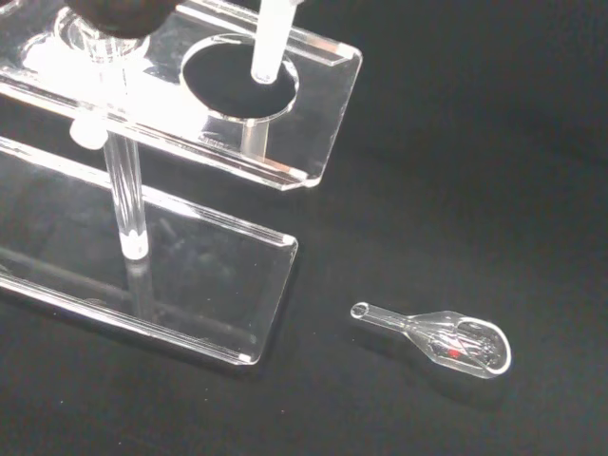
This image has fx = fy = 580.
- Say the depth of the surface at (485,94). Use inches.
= 20.8
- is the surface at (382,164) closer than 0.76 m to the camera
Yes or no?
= Yes.
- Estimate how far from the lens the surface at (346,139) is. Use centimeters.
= 47.3
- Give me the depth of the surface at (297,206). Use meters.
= 0.430
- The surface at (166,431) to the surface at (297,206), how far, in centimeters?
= 17.9
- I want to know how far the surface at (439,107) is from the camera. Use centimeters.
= 50.9
